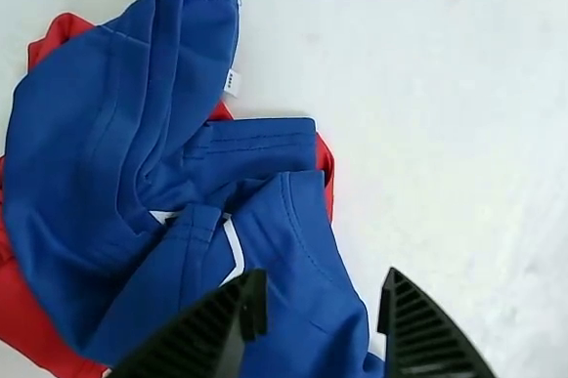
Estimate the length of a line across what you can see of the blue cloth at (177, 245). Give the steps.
Actual size ~ 14.0 cm
Endpoints: (30, 288), (324, 203)
Size in pixels = sqrt((324 - 30)**2 + (288 - 203)**2) = 306 px
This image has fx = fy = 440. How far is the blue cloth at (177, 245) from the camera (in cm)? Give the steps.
Distance from the camera = focal length * actual size / size in pixels = 440 * 14.0 / 306 = 20.1 cm
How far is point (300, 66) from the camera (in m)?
0.243
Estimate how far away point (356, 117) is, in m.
0.241
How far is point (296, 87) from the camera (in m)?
0.244
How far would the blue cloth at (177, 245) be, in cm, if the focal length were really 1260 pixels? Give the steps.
Distance from the camera = focal length * actual size / size in pixels = 1260 * 14.0 / 306 = 57.6 cm
